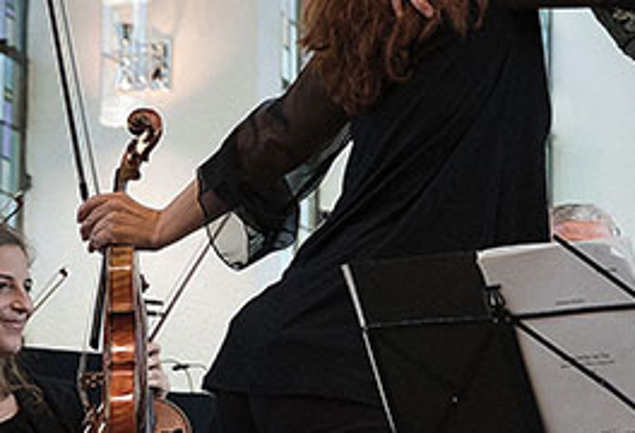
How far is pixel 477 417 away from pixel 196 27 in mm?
5615

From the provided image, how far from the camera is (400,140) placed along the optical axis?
2063 millimetres

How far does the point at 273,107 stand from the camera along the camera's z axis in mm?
2219

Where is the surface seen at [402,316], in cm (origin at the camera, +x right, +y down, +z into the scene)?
(9, 10, 201)

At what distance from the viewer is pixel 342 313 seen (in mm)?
2065

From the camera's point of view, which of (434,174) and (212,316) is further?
(212,316)

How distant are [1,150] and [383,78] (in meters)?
5.52

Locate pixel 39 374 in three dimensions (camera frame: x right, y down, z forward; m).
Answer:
(-0.63, 0.36, 4.58)

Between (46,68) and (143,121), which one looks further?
(46,68)

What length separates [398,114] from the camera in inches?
81.4

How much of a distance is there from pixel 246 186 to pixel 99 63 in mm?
5314

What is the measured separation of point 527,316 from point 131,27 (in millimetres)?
5433

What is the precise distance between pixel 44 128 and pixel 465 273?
5719mm

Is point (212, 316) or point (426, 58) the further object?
point (212, 316)

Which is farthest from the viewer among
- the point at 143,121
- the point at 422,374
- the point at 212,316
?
the point at 212,316

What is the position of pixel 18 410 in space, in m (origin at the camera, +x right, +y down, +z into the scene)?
(-0.59, 0.38, 3.97)

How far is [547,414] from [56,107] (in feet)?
18.5

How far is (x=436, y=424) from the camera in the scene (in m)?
2.04

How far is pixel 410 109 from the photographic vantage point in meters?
2.06

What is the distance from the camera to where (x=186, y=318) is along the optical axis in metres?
7.62

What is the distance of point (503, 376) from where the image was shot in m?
2.13

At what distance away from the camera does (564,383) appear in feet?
6.94

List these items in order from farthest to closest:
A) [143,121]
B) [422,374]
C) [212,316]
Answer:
[212,316], [143,121], [422,374]
